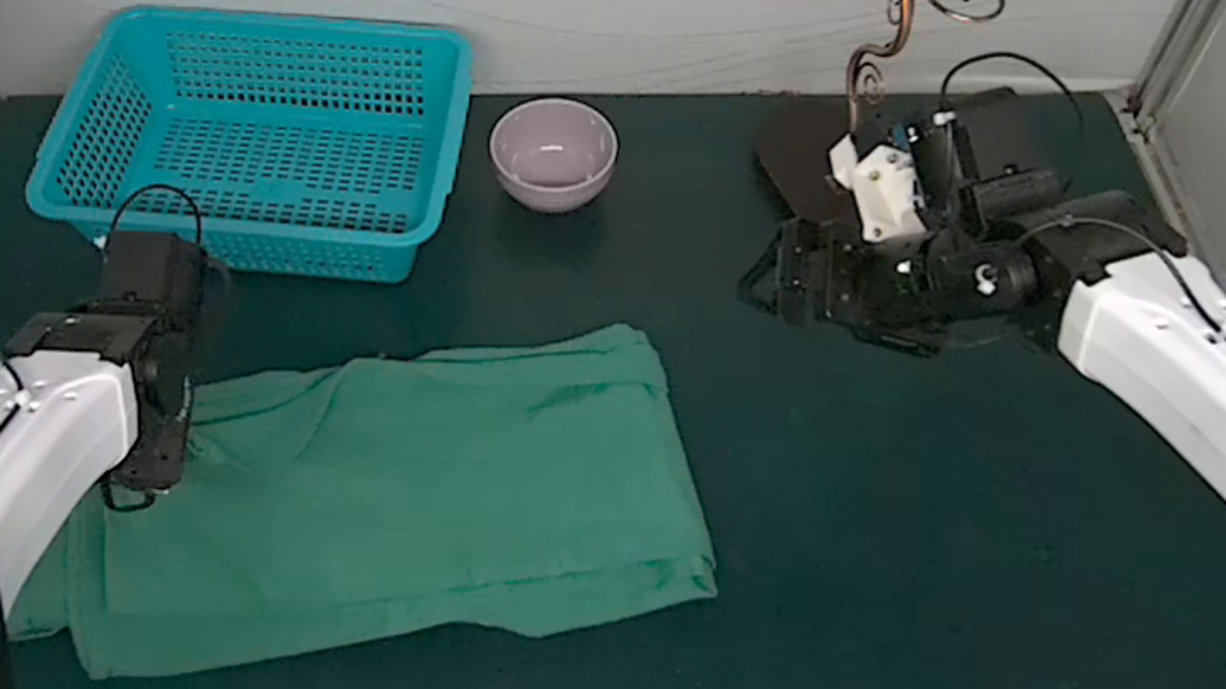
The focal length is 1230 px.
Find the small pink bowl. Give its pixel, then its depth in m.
(552, 153), 1.145 m
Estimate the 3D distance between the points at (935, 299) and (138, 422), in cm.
45.0
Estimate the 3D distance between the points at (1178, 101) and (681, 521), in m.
0.720
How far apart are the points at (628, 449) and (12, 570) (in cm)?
53.3
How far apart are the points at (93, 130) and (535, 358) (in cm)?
45.4
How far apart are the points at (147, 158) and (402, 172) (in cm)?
24.4
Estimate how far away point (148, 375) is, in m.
0.658
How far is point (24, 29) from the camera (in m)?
1.172
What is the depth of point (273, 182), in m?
1.162
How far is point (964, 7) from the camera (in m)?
0.843
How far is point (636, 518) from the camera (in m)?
0.917
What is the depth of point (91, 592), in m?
0.866
